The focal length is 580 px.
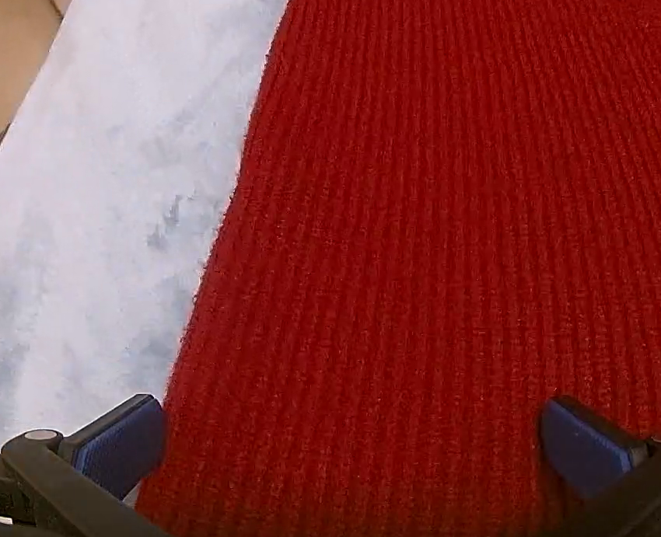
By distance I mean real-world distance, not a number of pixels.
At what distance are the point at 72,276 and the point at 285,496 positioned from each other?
5.07 inches

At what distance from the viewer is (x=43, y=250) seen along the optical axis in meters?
0.226

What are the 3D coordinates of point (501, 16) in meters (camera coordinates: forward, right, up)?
(0.234, 0.075, 0.113)

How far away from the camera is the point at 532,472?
135mm

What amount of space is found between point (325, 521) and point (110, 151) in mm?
193

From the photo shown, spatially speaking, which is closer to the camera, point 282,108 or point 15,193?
point 282,108

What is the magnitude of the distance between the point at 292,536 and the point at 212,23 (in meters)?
0.255

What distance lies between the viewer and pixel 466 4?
242 millimetres

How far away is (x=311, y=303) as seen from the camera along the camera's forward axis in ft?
0.559

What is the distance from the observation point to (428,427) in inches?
5.79

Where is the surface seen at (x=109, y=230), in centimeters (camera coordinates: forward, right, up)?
(22.6, -9.1, 1.5)

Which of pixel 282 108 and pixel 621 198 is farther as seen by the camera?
pixel 282 108

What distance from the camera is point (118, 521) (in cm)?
7.1

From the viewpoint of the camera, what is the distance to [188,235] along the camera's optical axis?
0.710 feet

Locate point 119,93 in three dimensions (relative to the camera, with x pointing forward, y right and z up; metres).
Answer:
(0.275, -0.109, 0.089)

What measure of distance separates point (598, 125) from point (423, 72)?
0.235ft

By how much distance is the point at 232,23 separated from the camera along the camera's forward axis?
0.282 metres

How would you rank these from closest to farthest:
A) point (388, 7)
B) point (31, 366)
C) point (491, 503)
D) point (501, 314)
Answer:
point (491, 503) → point (501, 314) → point (31, 366) → point (388, 7)

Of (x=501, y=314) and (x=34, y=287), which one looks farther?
(x=34, y=287)

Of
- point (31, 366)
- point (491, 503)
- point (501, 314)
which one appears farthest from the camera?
point (31, 366)

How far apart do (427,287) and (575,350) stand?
4.7 cm

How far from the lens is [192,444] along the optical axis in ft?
0.496

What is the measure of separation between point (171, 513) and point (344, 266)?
0.088 meters
